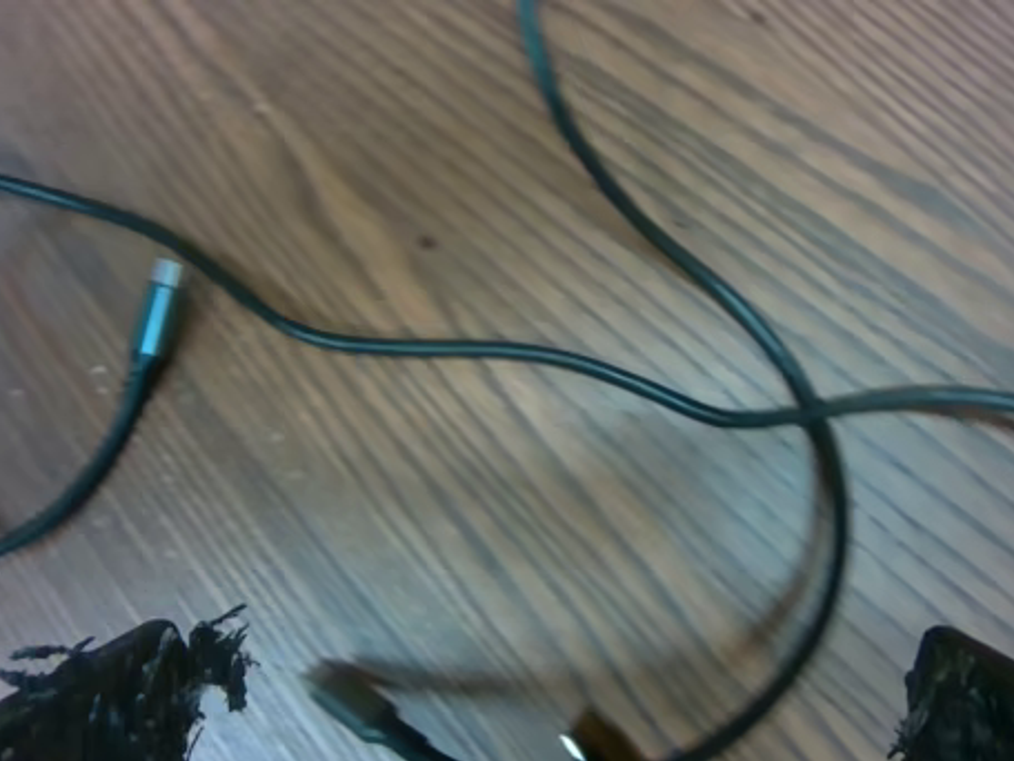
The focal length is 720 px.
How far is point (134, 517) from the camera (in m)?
0.209
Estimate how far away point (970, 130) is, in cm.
20.0
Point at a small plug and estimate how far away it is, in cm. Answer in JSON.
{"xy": [161, 299], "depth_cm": 20.9}
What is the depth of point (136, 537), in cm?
20.8
